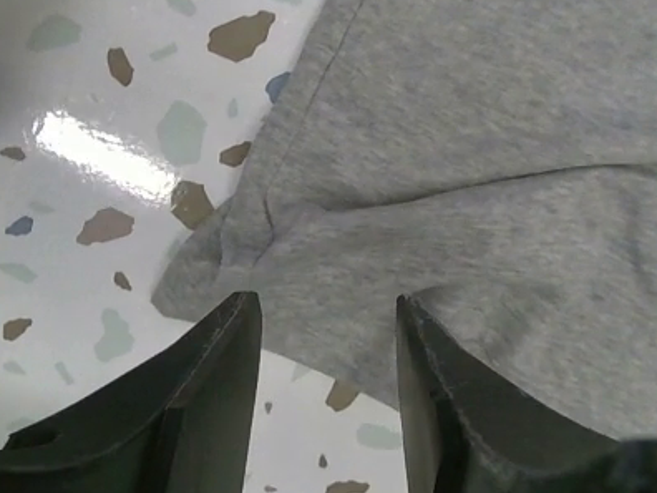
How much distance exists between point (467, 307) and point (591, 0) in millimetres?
131

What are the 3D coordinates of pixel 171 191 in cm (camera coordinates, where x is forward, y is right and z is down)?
(25.0, -6.0, -2.1)

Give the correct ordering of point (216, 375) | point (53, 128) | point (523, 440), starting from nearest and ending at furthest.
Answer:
point (523, 440), point (216, 375), point (53, 128)

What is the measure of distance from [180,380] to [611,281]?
0.724ft

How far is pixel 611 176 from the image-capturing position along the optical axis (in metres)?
0.26

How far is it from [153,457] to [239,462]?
0.183ft

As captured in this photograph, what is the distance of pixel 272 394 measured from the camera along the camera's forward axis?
0.27 m

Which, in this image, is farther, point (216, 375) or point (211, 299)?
point (211, 299)

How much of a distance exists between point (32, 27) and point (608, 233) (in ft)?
0.77

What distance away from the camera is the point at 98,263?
0.26m

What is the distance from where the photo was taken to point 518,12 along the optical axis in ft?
0.78

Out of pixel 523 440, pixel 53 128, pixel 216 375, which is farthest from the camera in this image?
pixel 53 128

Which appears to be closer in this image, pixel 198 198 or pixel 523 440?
pixel 523 440

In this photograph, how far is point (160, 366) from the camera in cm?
10.2

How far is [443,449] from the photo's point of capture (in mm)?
73

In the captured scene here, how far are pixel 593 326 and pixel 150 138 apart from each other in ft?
0.64

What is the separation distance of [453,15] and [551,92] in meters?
0.05

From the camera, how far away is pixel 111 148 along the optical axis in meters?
0.24

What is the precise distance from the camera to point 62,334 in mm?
261

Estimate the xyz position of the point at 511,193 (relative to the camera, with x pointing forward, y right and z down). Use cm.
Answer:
(25.4, 7.3, -2.1)

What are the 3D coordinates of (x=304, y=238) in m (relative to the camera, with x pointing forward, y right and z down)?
(0.254, -0.009, -0.004)

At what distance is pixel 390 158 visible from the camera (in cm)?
24.9

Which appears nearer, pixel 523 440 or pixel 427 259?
pixel 523 440
